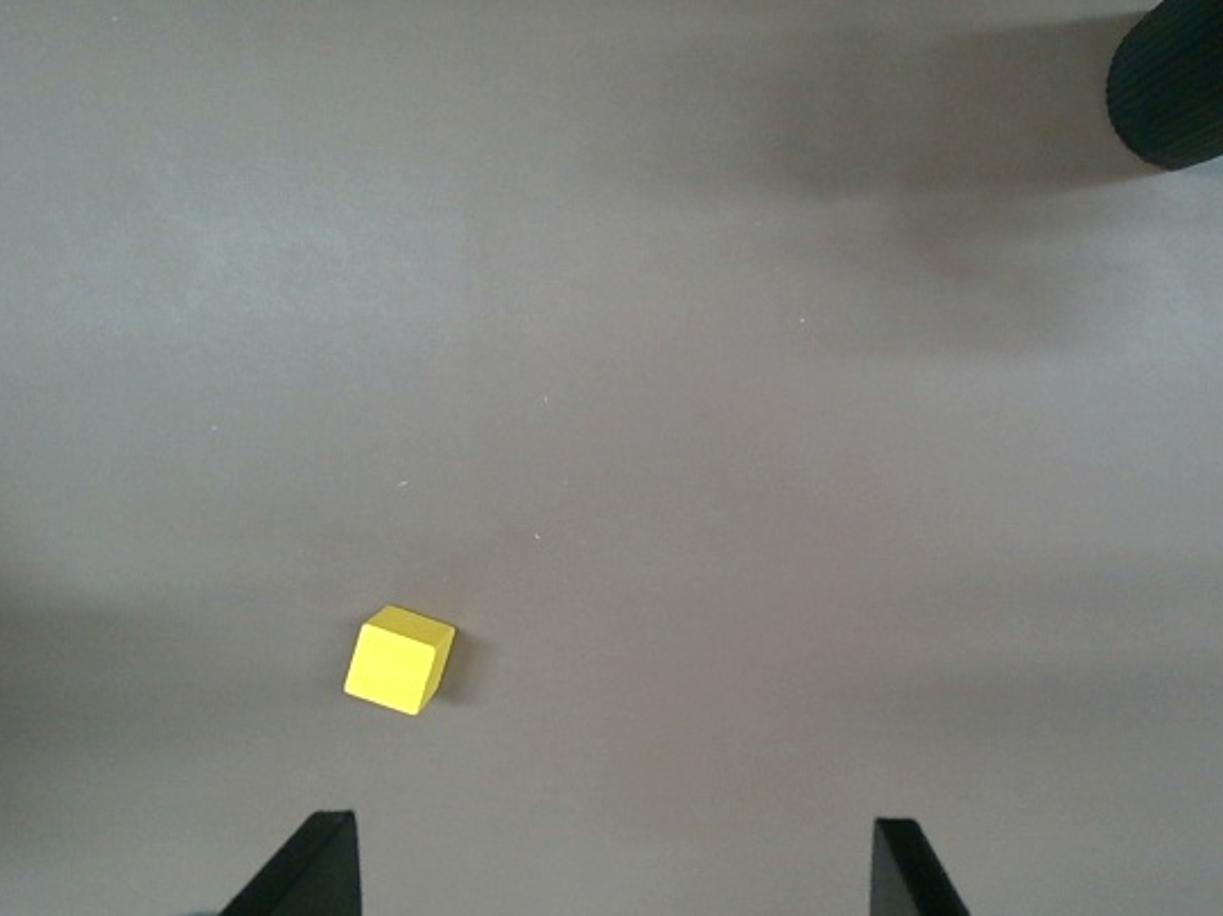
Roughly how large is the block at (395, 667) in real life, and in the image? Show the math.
Actual size ≈ 6.4 cm
Edges: (383, 707), (414, 613)
Apparent size = √((414 − 383)² + (707 − 613)²) = 99 px
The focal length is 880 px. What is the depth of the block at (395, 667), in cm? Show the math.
Distance = focal length × actual size / apparent size = 880 × 6.4 / 99 = 56.9 cm
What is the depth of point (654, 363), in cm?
56.9
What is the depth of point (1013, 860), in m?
0.626
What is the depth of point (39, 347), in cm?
57.2
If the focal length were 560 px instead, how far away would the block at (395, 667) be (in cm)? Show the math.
Distance = focal length × actual size / apparent size = 560 × 6.4 / 99 = 36.2 cm
